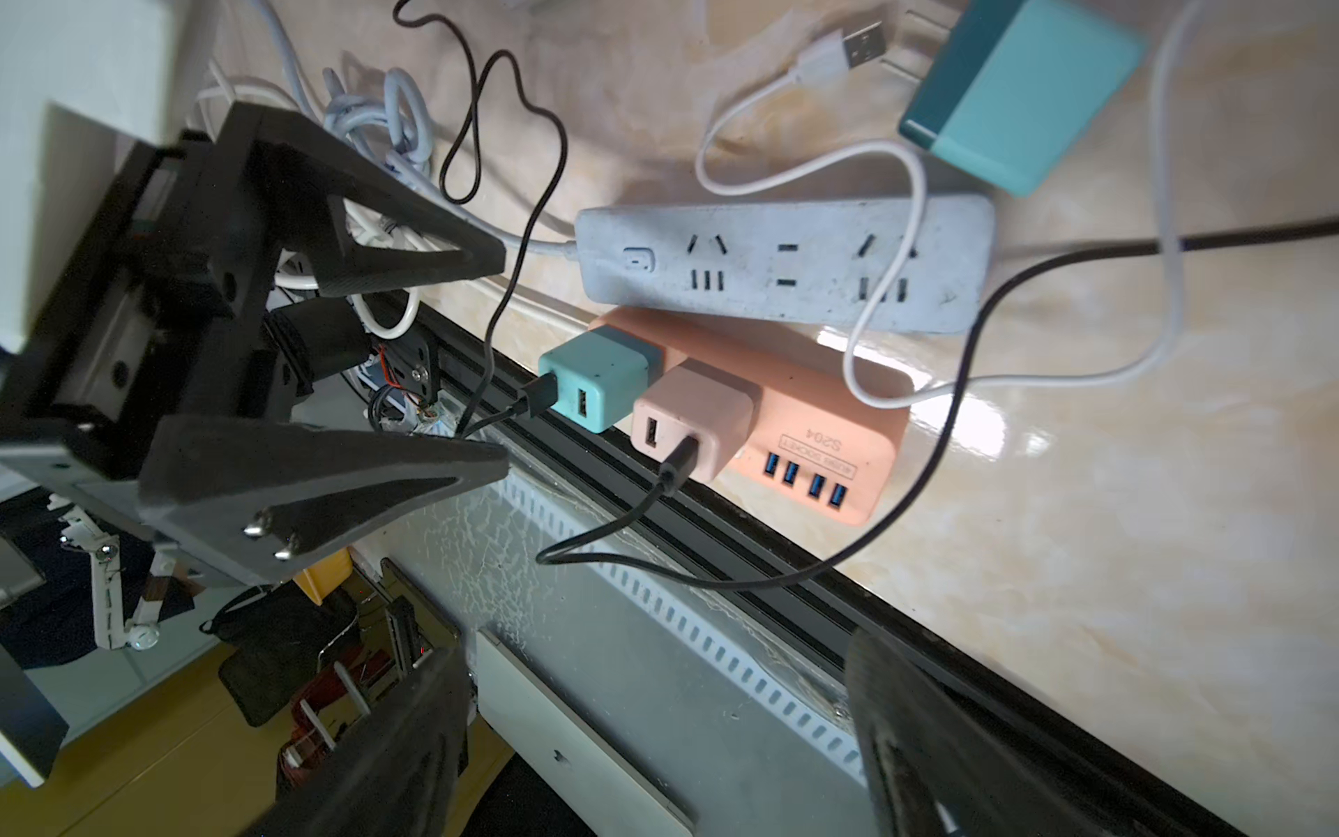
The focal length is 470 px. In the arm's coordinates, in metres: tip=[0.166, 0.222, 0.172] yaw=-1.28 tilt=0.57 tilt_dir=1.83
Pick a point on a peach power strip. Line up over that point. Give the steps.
Peach power strip: at (820, 448)
Spot straight below the gripper: (834, 410)
Error right in the image ≈ -0.002 m
Error up in the image ≈ -0.018 m
Image right, in the arm's axes = (cos(yaw), sin(yaw)) = (cos(-1.28), sin(-1.28)) = (0.287, -0.958)
Image up, in the arm's axes = (-sin(yaw), cos(yaw)) = (0.958, 0.287)
Move = error right · image right + error up · image up = -0.002 · (0.287, -0.958) + (-0.018) · (0.958, 0.287) = (-0.018, -0.003) m
New position = tip + move = (0.166, 0.222) + (-0.018, -0.003) = (0.148, 0.219) m
Length of the move = √((-0.018)² + (-0.003)²) = 0.018 m
Lined up to begin with (within 0.02 m)? 0.018 < 0.02, so yes
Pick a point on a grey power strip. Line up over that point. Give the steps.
Grey power strip: at (792, 263)
Spot straight below the gripper: (834, 410)
Error right in the image ≈ -0.024 m
Error up in the image ≈ 0.054 m
Image right, in the arm's axes = (cos(yaw), sin(yaw)) = (cos(-1.28), sin(-1.28)) = (0.287, -0.958)
Image up, in the arm's axes = (-sin(yaw), cos(yaw)) = (0.958, 0.287)
Move = error right · image right + error up · image up = -0.024 · (0.287, -0.958) + 0.054 · (0.958, 0.287) = (0.045, 0.038) m
New position = tip + move = (0.166, 0.222) + (0.045, 0.038) = (0.211, 0.260) m
Length of the move = √(0.045² + 0.038²) = 0.059 m
Lined up to begin with (within 0.02 m)? 0.059 ≥ 0.02, so no
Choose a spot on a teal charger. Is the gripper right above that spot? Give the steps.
Teal charger: at (1034, 62)
Spot straight below the gripper: (834, 410)
Error right in the image ≈ 0.037 m
Error up in the image ≈ 0.111 m
Image right, in the arm's axes = (cos(yaw), sin(yaw)) = (cos(-1.28), sin(-1.28)) = (0.287, -0.958)
Image up, in the arm's axes = (-sin(yaw), cos(yaw)) = (0.958, 0.287)
Move = error right · image right + error up · image up = 0.037 · (0.287, -0.958) + 0.111 · (0.958, 0.287) = (0.117, -0.004) m
New position = tip + move = (0.166, 0.222) + (0.117, -0.004) = (0.283, 0.218) m
Length of the move = √(0.117² + (-0.004)²) = 0.117 m
Lined up (within 0.02 m)? 0.117 ≥ 0.02, so no
